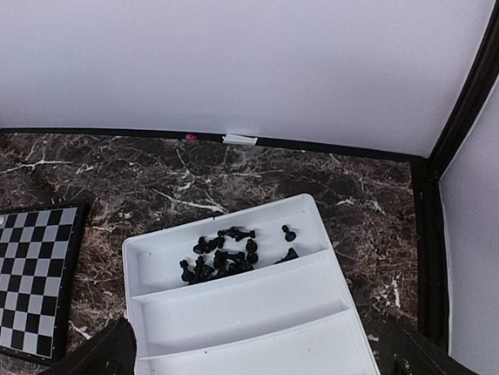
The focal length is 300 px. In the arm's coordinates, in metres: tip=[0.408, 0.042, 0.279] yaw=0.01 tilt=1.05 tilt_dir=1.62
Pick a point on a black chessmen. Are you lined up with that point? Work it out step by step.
Black chessmen: at (290, 235)
Going straight down, the gripper lands at: (273, 361)
Gap right in the picture ≈ 0.026 m
Gap up in the picture ≈ 0.165 m
Picture right, in the arm's axes = (cos(yaw), sin(yaw)) = (cos(0.01), sin(0.01)) = (1.000, 0.010)
Picture up, in the arm's axes = (-sin(yaw), cos(yaw)) = (-0.010, 1.000)
Move = gap right × picture right + gap up × picture up = 0.026 × (1.000, 0.010) + 0.165 × (-0.010, 1.000) = (0.024, 0.165) m
Goal = tip + move = (0.408, 0.042) + (0.024, 0.165) = (0.432, 0.207) m
Distance to move = √(0.024² + 0.165²) = 0.167 m
Lined up (within 0.02 m)? 0.167 ≥ 0.02, so no
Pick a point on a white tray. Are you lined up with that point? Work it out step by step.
White tray: at (268, 332)
Going straight down, the gripper lands at: (273, 361)
Gap right in the picture ≈ -0.007 m
Gap up in the picture ≈ 0.036 m
Picture right, in the arm's axes = (cos(yaw), sin(yaw)) = (cos(0.01), sin(0.01)) = (1.000, 0.010)
Picture up, in the arm's axes = (-sin(yaw), cos(yaw)) = (-0.010, 1.000)
Move = gap right × picture right + gap up × picture up = -0.007 × (1.000, 0.010) + 0.036 × (-0.010, 1.000) = (-0.007, 0.036) m
Goal = tip + move = (0.408, 0.042) + (-0.007, 0.036) = (0.401, 0.078) m
Distance to move = √((-0.007)² + 0.036²) = 0.037 m
Lined up (within 0.02 m)? 0.037 ≥ 0.02, so no
